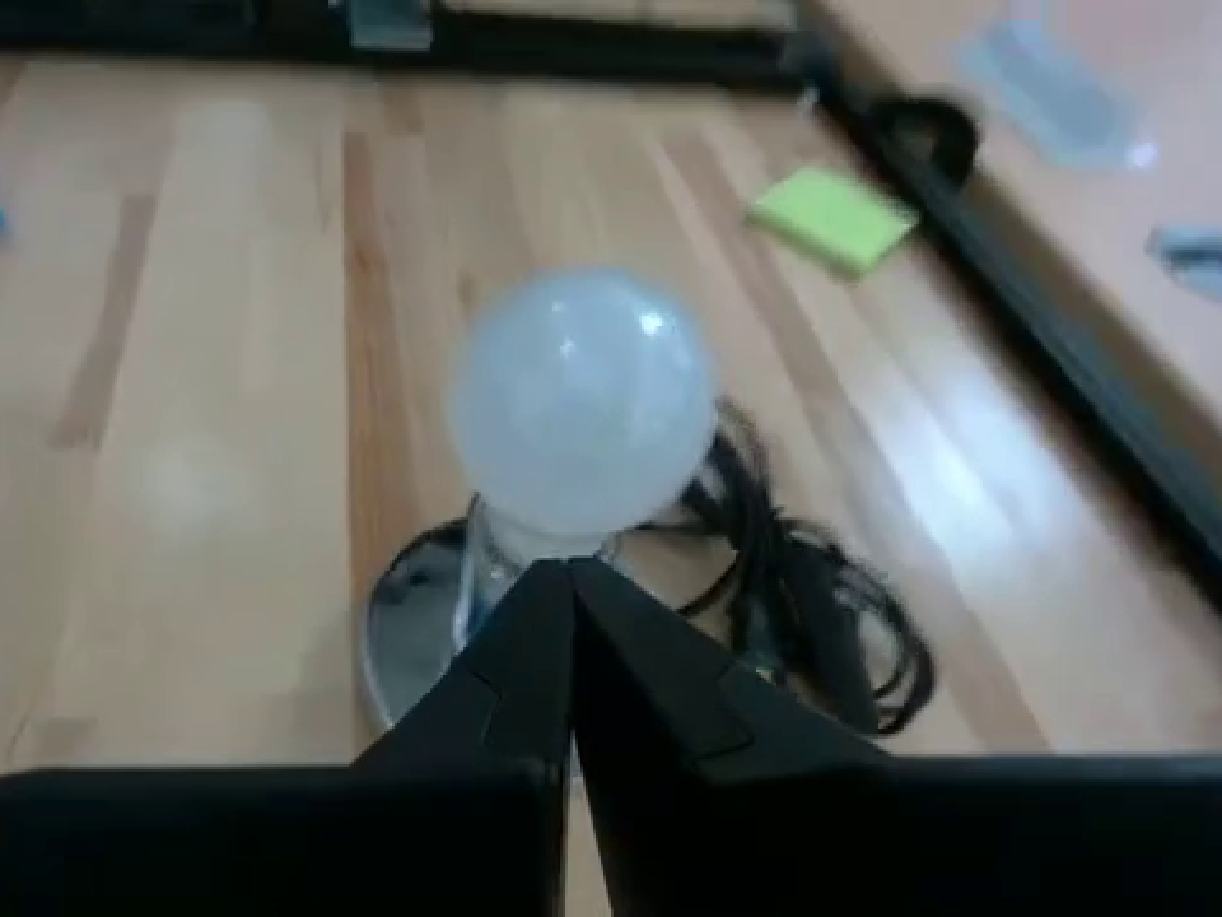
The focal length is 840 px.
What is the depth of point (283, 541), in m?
0.294
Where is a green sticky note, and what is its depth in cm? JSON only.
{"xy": [821, 207], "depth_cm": 47.7}
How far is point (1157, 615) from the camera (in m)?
0.323
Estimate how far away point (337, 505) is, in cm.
30.6
